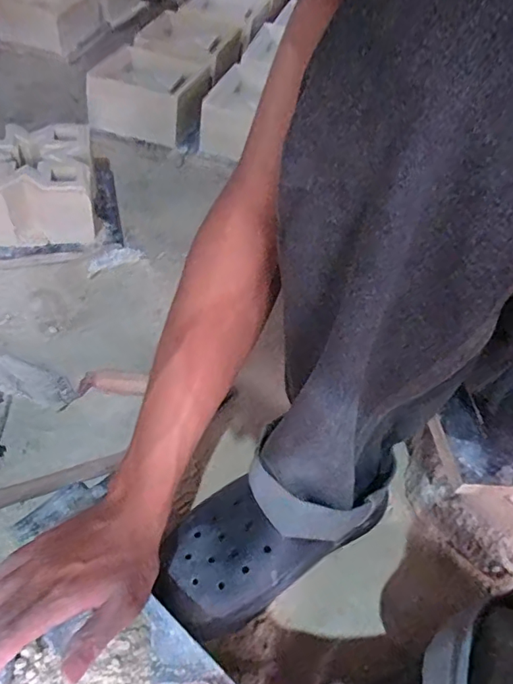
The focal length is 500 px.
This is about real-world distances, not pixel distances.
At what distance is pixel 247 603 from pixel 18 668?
0.199m

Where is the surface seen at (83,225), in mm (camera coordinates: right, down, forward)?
(-293, -190, 831)

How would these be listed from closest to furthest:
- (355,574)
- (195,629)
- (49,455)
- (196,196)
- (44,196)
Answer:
(195,629)
(355,574)
(49,455)
(44,196)
(196,196)

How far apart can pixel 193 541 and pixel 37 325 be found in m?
0.445

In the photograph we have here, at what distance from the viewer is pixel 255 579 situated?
44.4cm

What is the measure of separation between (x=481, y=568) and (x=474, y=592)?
3.5 cm

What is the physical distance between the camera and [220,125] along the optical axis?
3.664 ft

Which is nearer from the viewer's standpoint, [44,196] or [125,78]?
[44,196]

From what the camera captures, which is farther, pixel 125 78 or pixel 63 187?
pixel 125 78

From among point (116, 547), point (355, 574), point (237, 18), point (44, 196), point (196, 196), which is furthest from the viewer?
point (237, 18)

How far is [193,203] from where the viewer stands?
3.242ft

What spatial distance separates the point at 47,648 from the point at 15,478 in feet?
0.844

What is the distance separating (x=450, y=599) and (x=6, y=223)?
0.795m

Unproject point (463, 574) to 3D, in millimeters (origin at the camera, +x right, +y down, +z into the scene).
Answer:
(210, 243, 526)

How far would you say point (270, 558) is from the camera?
45.4 centimetres

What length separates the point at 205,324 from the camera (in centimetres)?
36.1

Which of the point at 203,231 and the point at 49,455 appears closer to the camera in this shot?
the point at 203,231

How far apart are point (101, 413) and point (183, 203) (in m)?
0.497

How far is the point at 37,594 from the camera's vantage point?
0.319m

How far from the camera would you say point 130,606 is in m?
0.329

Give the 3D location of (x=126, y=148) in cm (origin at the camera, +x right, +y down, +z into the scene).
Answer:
(-27.4, -39.3, 105.3)

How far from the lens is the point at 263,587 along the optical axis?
44.4 centimetres

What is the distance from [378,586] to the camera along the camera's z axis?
0.518m
